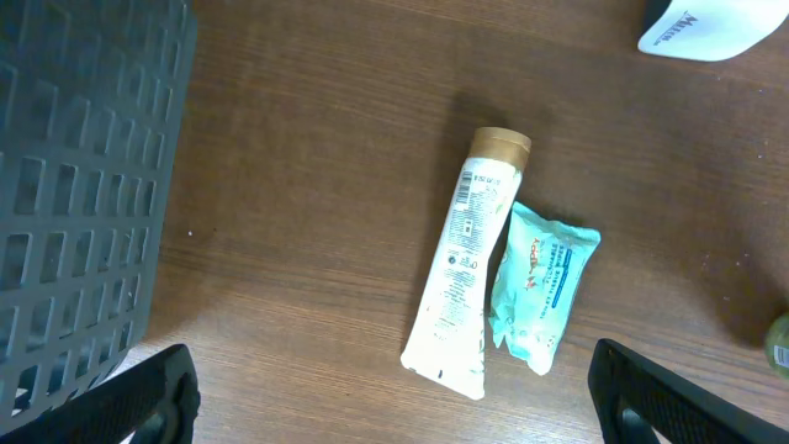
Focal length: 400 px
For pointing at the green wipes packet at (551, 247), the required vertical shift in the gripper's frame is down.
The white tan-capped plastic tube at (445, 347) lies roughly 24 cm from the fingertips.
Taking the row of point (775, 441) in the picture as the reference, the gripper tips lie above it.
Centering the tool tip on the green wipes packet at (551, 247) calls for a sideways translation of 13 cm right.
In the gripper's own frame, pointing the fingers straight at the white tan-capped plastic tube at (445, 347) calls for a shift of 4 cm right and 16 cm down.
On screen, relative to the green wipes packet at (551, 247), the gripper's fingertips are lower.
